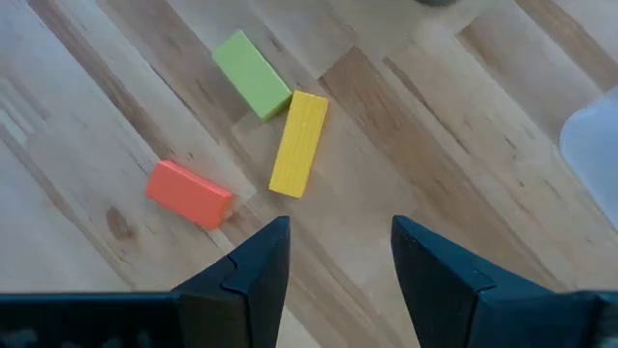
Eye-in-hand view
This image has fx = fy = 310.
Query: Give me the fingertip distance to the light green bar at (250, 74). Answer in a sentence.
Result: From the fingertips, the distance to the light green bar at (250, 74) comes to 15.6 centimeters.
Query: With a tolerance of 5 centimeters, is the gripper pointed at the red bar at (189, 193)? (yes/no)
Result: no
Query: need to line the fingers up with the yellow bar at (298, 143), which way, left or right? Answer in a sentence.
Result: Measured against the claw, the yellow bar at (298, 143) lies left.
Query: Determine the axial distance between the fingertips and the red bar at (189, 193). Answer in a sentence.
Result: Measured along the approach axis, the fingertips are short of the red bar at (189, 193) by 11.8 centimeters.
